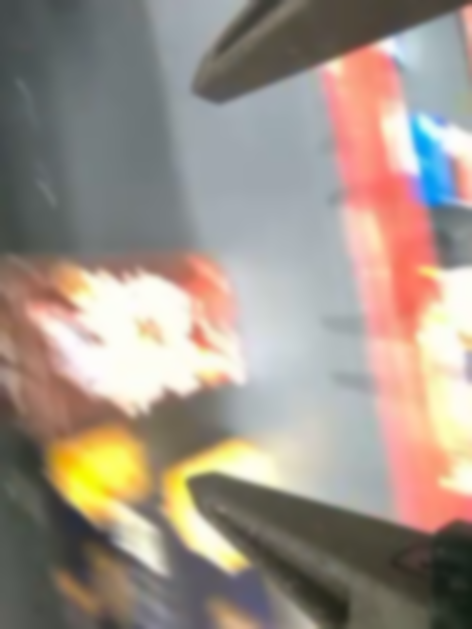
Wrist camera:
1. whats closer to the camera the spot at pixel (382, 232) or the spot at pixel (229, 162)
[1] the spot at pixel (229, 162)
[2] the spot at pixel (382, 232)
2
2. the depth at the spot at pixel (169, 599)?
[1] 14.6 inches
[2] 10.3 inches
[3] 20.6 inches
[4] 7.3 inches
2
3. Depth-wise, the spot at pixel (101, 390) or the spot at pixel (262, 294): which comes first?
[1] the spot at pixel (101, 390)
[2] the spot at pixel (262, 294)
1
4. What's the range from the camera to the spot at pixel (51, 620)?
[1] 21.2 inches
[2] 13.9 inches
2
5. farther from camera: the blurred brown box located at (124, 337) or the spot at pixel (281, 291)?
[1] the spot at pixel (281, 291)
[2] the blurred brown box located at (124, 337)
1
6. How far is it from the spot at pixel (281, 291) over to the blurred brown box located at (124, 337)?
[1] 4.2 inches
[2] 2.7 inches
1
